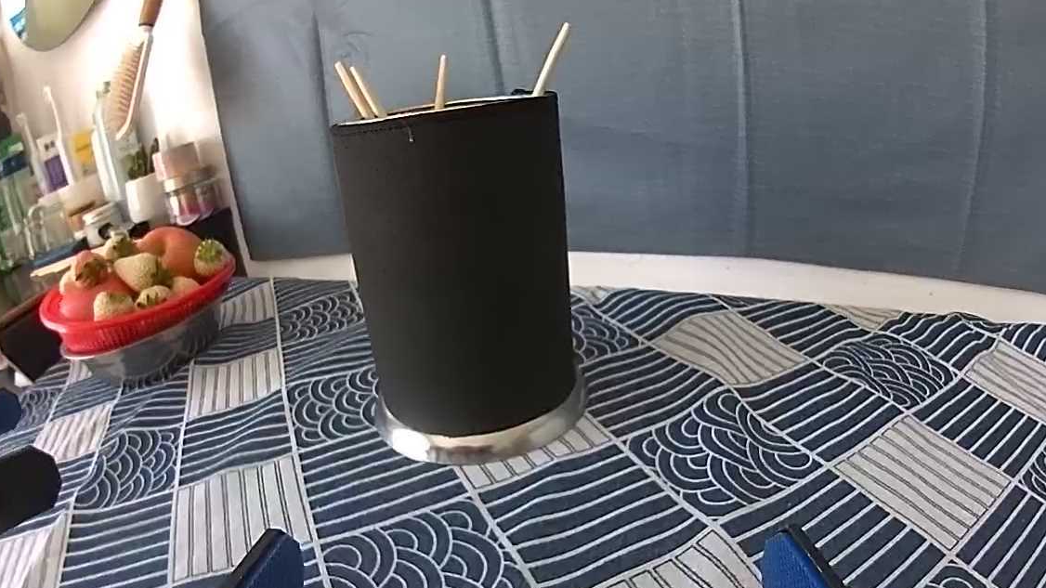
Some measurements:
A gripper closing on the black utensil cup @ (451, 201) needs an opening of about 3.9 inches.
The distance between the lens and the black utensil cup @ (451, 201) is 8.6 inches.
